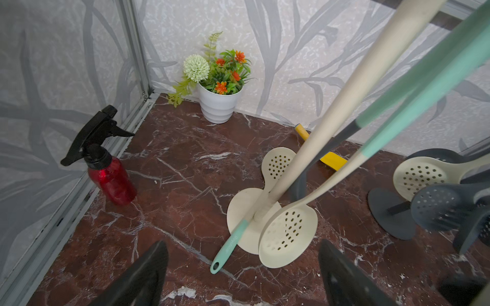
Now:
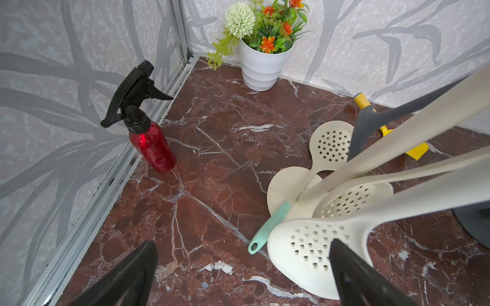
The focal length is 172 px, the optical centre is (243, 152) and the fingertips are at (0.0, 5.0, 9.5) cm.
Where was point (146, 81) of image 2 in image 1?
[109, 122]
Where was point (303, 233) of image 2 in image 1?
[259, 248]
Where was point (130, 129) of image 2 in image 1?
[91, 165]
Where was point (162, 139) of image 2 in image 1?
[122, 172]
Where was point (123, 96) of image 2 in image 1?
[87, 136]
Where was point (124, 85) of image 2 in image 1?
[88, 127]
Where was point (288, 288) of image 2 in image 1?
[248, 301]
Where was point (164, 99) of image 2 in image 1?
[126, 136]
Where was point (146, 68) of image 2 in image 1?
[110, 112]
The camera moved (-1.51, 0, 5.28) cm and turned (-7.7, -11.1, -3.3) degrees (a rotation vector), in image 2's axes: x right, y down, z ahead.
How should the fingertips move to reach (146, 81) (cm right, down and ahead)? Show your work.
In image 1: (109, 122)
Lens distortion: small, but non-square pixels can throw off triangulation
Estimated depth ≈ 22.3 cm
Right of the camera ≈ -12.6 cm
Down from the camera ≈ -8.6 cm
Offset = (right, down, depth) - fingertips = (-12.6, -8.6, 22.3) - (0.0, 5.0, 9.5) = (-12.6, -13.6, 12.8) cm
Between the fingers? no
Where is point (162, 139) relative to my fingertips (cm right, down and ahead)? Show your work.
In image 1: (122, 172)
Lens distortion: small
Corrected for the turn = (122, 172) rotated by (7.7, 11.1, 3.3) degrees = (166, 143)
Parallax in x = 166 - 162 = 4 px, too small to triangulate
Estimated depth ≈ 29.3 cm
Right of the camera ≈ -13.9 cm
Down from the camera ≈ -2.1 cm
Offset = (right, down, depth) - fingertips = (-13.9, -2.1, 29.3) - (0.0, 5.0, 9.5) = (-13.9, -7.1, 19.8) cm
Between the fingers? no
